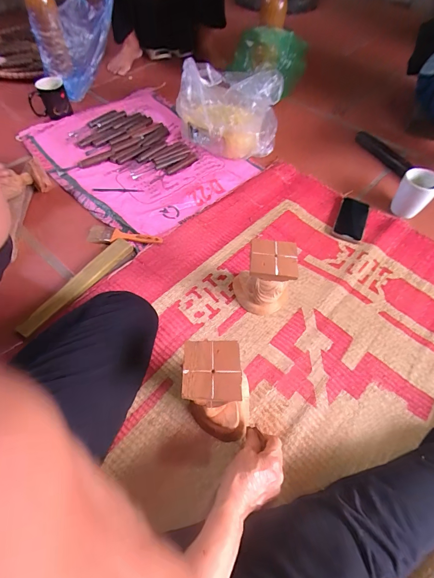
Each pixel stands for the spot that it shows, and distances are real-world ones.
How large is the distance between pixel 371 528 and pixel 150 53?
1348 millimetres

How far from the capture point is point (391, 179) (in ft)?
2.783

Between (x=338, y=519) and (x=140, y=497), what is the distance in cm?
28.0

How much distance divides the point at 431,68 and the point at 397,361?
82.1cm

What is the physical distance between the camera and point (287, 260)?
49.6cm

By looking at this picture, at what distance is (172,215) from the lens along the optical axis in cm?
75.0

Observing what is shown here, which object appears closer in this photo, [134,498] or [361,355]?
[134,498]

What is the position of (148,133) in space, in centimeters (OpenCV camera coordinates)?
(-20.2, -46.2, 89.7)

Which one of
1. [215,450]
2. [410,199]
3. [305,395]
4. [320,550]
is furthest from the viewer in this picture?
[410,199]

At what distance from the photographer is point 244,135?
814 mm

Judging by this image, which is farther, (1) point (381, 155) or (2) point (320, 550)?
(1) point (381, 155)

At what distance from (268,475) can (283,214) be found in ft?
1.905

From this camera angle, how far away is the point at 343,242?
73.4 centimetres

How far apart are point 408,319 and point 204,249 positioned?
0.463 meters

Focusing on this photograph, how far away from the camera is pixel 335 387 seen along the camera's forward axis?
557 mm

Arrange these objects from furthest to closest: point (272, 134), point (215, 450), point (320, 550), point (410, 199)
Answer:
point (272, 134)
point (410, 199)
point (215, 450)
point (320, 550)

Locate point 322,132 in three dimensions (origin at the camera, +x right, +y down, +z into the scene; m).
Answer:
(0.363, -0.537, 1.037)

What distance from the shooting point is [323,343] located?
600mm

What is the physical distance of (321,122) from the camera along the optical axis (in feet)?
3.429

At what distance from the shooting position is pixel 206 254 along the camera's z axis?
700mm

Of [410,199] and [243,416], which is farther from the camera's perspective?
[410,199]

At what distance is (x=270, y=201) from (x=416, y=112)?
0.606m

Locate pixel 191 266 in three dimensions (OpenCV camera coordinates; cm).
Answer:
(-5.8, -5.2, 68.4)
